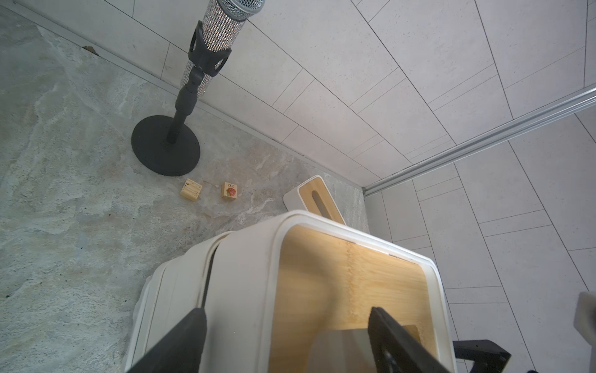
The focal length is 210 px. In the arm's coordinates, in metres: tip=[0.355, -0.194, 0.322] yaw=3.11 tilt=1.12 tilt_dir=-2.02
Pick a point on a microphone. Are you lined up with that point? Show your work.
Microphone: pixel (222, 19)
Spot straight below the gripper: (289, 313)
Offset right in the picture: about -0.052 m
Offset up in the picture: about 0.259 m
Picture right, in the arm's axes = (cos(yaw), sin(yaw)) = (cos(3.11), sin(3.11)) = (-1.000, 0.032)
Picture up, in the arm's axes = (-sin(yaw), cos(yaw)) = (-0.032, -1.000)
Move = offset right * picture right + offset up * picture up = -0.052 * (-1.000, 0.032) + 0.259 * (-0.032, -1.000) = (0.044, -0.261) m
New position = tip + move = (0.355, -0.194) + (0.044, -0.261) = (0.399, -0.455) m
Length of the move = sqrt(0.044^2 + (-0.261)^2) = 0.265 m
Lined up (within 0.02 m)? 0.265 >= 0.02, so no
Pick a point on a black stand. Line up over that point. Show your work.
Black stand: pixel (166, 145)
Spot straight below the gripper: (289, 313)
Offset right in the picture: about -0.052 m
Offset up in the picture: about 0.258 m
Picture right, in the arm's axes = (cos(yaw), sin(yaw)) = (cos(3.11), sin(3.11)) = (-1.000, 0.032)
Picture up, in the arm's axes = (-sin(yaw), cos(yaw)) = (-0.032, -1.000)
Move = offset right * picture right + offset up * picture up = -0.052 * (-1.000, 0.032) + 0.258 * (-0.032, -1.000) = (0.044, -0.260) m
New position = tip + move = (0.355, -0.194) + (0.044, -0.260) = (0.399, -0.454) m
Length of the move = sqrt(0.044^2 + (-0.260)^2) = 0.264 m
Lined up already (within 0.02 m)? 0.264 >= 0.02, so no
